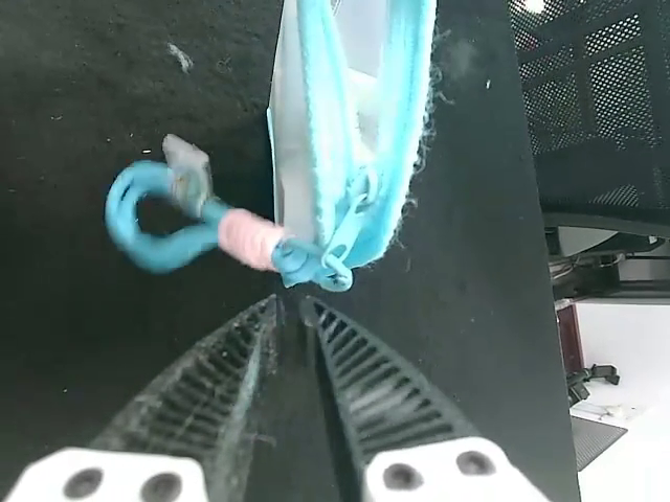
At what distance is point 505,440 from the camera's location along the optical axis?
1.383ft

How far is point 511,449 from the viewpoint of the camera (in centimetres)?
42.5
